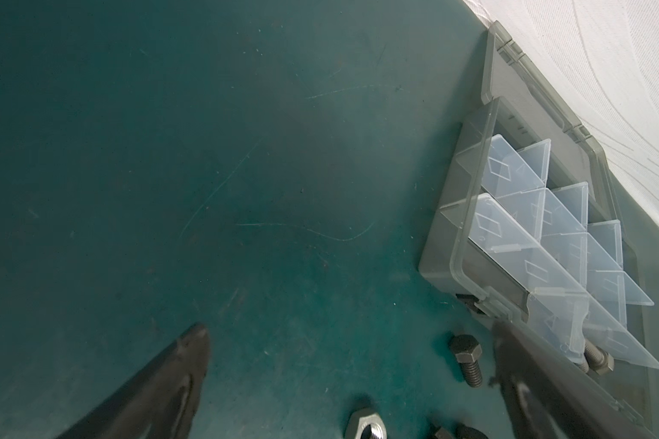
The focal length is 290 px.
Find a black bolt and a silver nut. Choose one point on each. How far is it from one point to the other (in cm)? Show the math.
Black bolt: at (464, 347), depth ≈ 23.1 cm
Silver nut: at (365, 420), depth ≈ 18.0 cm
Difference in the image plane ≈ 8.4 cm
Depth difference = 23.1 - 18.0 = 5.1 cm
Distance = sqrt(difference in the image plane^2 + depth difference^2) = sqrt(8.4^2 + 5.1^2) = 9.8 cm
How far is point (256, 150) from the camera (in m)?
0.203
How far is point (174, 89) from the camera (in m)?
0.186
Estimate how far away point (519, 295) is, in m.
0.301
